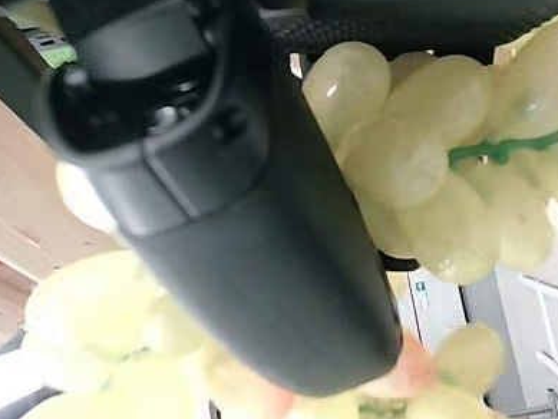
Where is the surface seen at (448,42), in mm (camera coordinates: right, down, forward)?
(36, -36, 87)

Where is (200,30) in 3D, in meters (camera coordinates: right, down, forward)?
(-0.010, -0.022, 0.053)

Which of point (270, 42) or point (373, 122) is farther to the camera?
point (373, 122)

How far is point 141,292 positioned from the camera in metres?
0.103

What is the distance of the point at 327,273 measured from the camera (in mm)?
66

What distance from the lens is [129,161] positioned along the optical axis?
5.2cm

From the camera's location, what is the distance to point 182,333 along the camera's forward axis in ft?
0.336

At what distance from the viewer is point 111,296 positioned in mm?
104

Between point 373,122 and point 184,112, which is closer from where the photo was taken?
point 184,112

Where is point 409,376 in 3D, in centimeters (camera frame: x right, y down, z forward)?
(3.3, 4.2, 10.9)

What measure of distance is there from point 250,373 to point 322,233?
0.178ft

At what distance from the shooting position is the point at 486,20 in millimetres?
73

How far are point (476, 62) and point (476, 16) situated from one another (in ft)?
0.080

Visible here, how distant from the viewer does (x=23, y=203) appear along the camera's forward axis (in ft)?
0.773

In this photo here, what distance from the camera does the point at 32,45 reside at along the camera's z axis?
0.621ft

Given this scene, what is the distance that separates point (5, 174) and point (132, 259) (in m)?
0.161

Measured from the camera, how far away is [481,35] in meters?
0.081

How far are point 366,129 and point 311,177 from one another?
0.031m

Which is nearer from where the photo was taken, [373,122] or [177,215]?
[177,215]

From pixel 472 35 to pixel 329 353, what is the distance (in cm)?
6.8

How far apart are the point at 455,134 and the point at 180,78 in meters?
0.062
